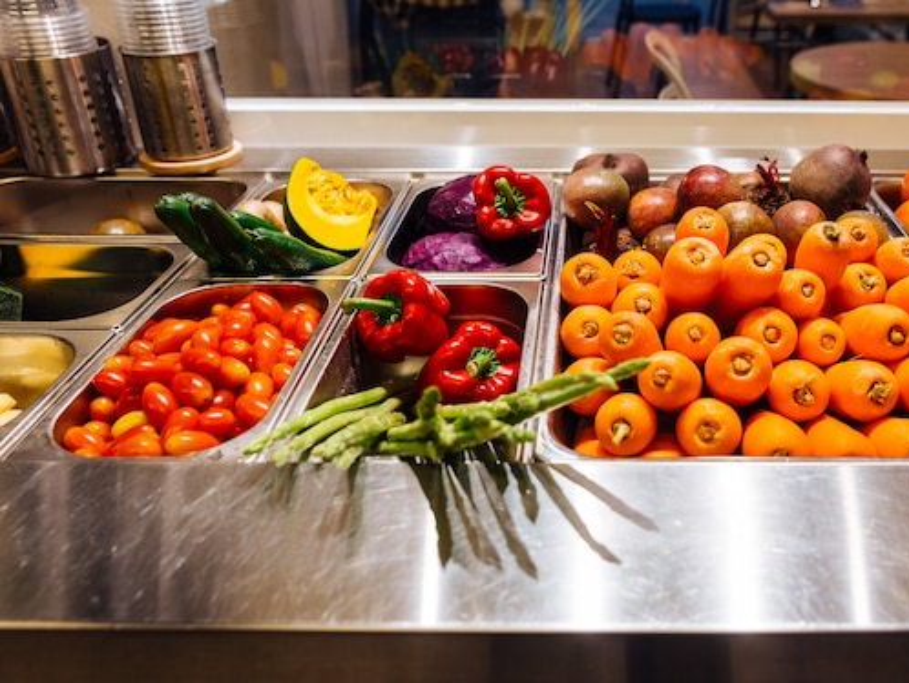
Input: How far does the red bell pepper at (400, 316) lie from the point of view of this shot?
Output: 31.1 in.
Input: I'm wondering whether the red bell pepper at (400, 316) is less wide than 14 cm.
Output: Yes.
